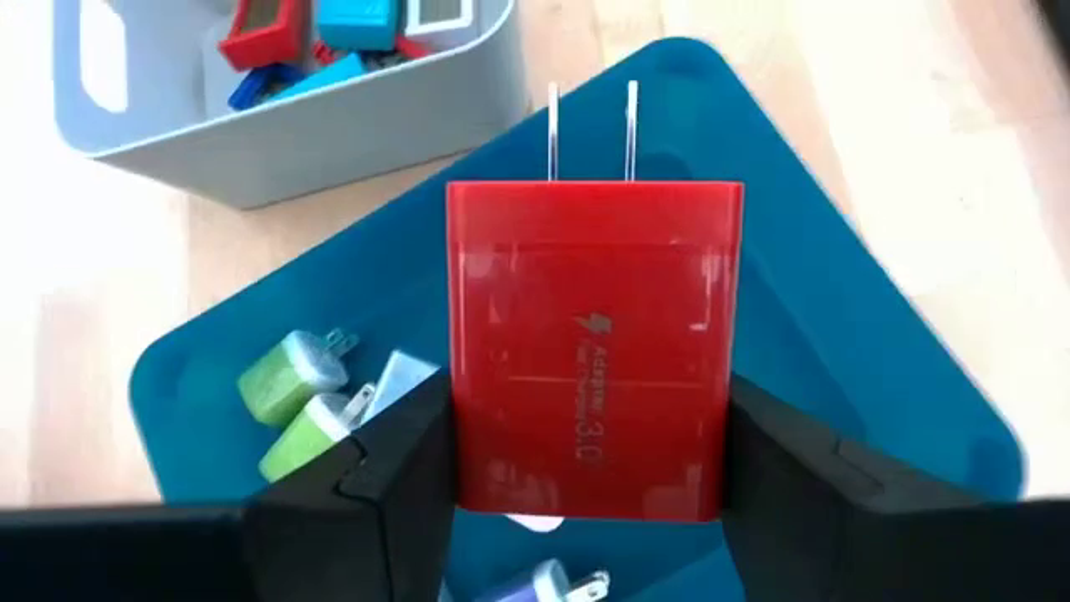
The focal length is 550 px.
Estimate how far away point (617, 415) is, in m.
0.08
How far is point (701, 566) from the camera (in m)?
0.21
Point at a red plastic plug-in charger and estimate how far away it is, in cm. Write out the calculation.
Location: (596, 261)
Edges: (590, 516), (595, 183)
Size in the image = sqrt((595 - 590)^2 + (516 - 183)^2) = 333 px
True size: about 5.2 cm
Depth = focal length * true size / size in the image = 550 * 5.2 / 333 = 8.6 cm
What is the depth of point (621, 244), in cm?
7.9
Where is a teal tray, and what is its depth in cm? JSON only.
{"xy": [838, 348], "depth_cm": 22.0}
